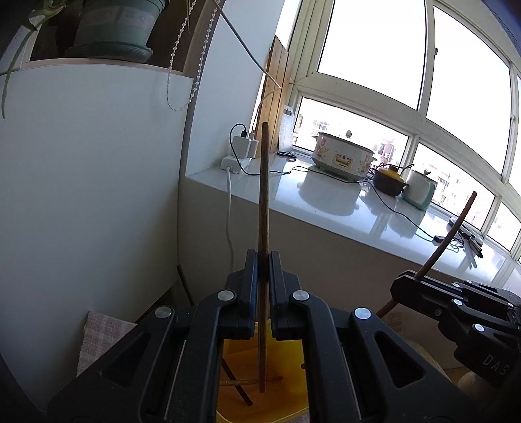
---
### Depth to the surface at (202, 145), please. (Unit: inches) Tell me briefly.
Looks like 16.0 in.

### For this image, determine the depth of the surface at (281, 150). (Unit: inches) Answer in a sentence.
The surface at (281, 150) sits about 36.8 in away.

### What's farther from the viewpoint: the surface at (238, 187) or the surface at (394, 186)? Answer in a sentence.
The surface at (394, 186) is the farther one.

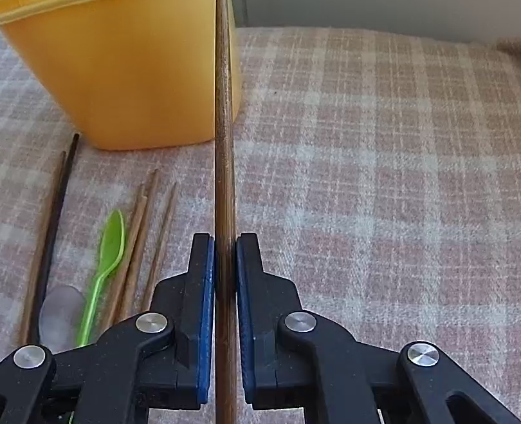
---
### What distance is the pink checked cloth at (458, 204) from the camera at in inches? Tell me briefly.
About 8.4 in from the camera.

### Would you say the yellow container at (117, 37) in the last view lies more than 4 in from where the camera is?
Yes

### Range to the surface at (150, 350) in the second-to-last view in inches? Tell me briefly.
1.8 in or so.

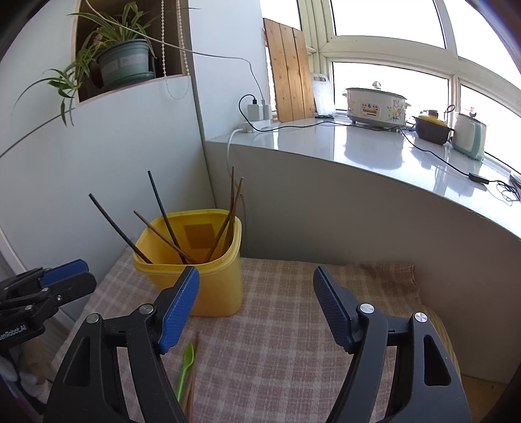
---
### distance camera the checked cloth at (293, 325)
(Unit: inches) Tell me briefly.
Roughly 10.5 in.

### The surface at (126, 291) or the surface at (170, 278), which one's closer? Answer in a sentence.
The surface at (170, 278) sits closer.

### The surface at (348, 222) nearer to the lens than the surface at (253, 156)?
Yes

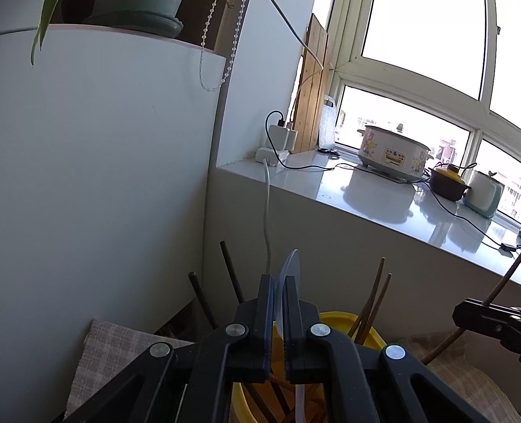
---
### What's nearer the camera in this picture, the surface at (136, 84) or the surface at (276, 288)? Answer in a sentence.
The surface at (276, 288) is in front.

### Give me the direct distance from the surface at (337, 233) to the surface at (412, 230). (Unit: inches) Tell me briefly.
About 5.0 in, straight-line.

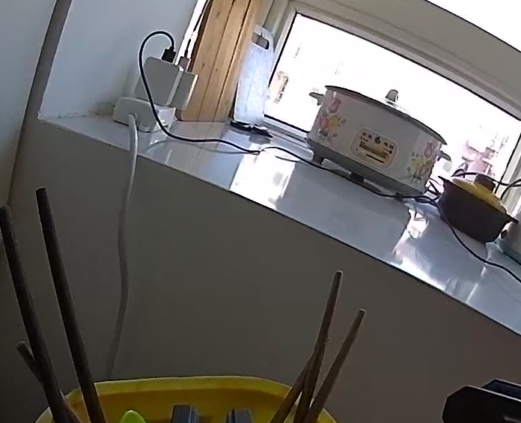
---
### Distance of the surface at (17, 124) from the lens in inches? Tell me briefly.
Somewhere near 15.1 in.

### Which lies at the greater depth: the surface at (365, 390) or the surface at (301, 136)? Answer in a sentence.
The surface at (301, 136) is deeper.

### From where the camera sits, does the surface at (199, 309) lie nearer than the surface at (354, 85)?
Yes

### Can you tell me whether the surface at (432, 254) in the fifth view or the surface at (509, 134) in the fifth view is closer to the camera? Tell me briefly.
The surface at (432, 254) in the fifth view, I think.

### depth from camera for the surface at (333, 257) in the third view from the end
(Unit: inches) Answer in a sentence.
The depth is 15.4 in.

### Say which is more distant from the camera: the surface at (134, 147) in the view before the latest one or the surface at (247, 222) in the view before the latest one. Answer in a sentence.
My answer is the surface at (247, 222) in the view before the latest one.

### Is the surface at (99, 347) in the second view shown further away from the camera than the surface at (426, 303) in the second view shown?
No

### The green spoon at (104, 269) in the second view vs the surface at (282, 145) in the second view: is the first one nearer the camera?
Yes

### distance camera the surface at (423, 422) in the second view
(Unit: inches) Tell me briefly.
Maybe 2.3 in.

